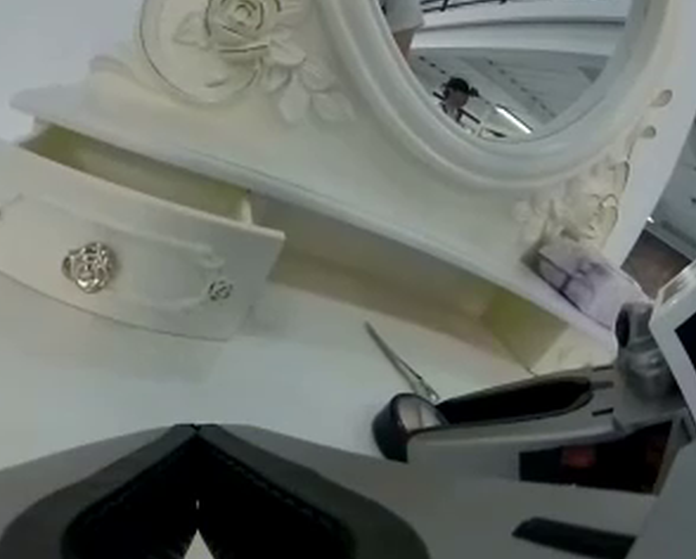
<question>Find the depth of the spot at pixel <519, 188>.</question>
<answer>around 426 millimeters</answer>
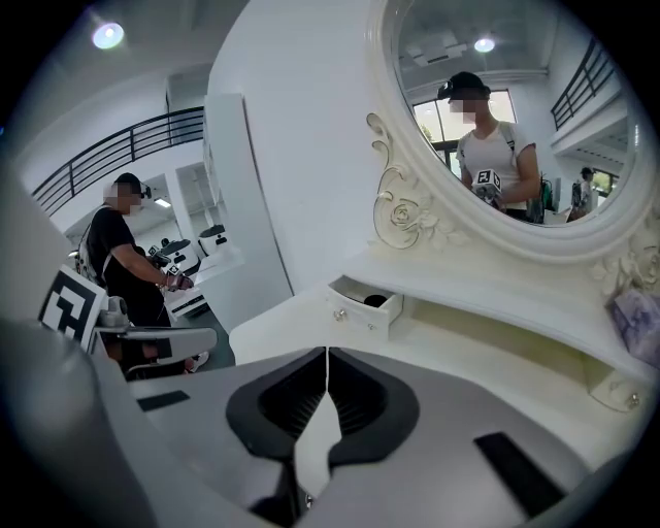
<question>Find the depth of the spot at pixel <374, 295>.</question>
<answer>around 315 millimeters</answer>
